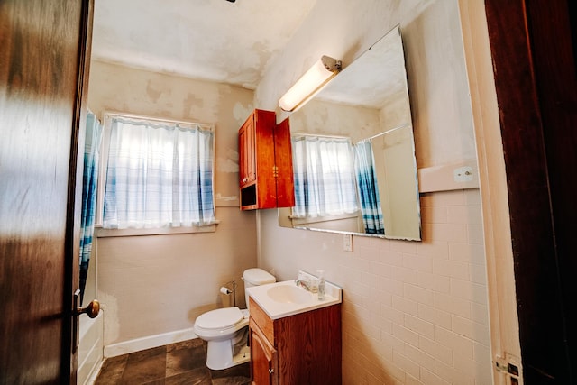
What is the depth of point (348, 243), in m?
1.415
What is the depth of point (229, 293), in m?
2.686
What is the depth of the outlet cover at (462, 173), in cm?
85.7
